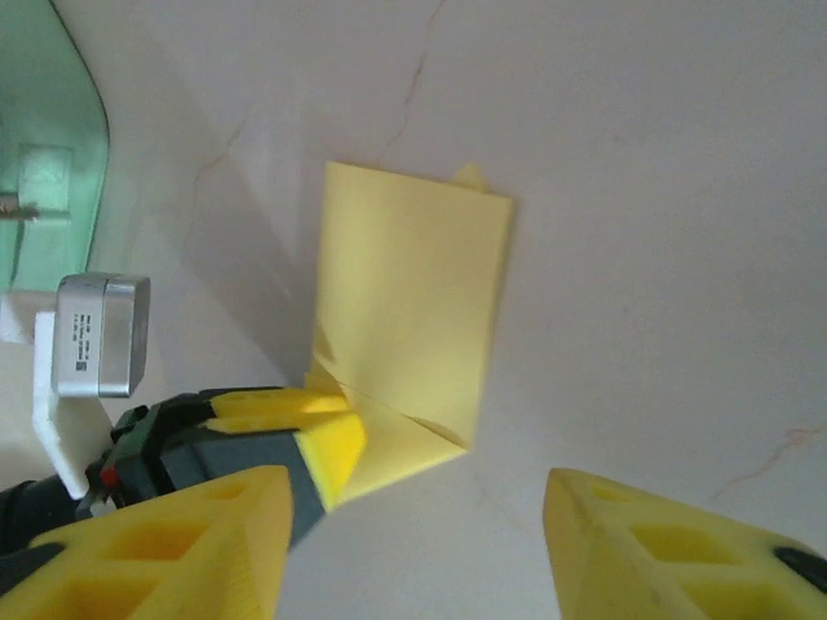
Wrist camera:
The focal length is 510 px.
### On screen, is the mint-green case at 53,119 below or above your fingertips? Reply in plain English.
The mint-green case at 53,119 appears above the fingertips in the photo.

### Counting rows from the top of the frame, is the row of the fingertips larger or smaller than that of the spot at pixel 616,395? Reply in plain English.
The row number is larger for the fingertips.

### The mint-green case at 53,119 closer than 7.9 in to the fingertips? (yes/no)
no

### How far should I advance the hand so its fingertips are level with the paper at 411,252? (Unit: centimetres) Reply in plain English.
The remaining forward travel before the fingers are even with the paper at 411,252 is 12.5 cm.

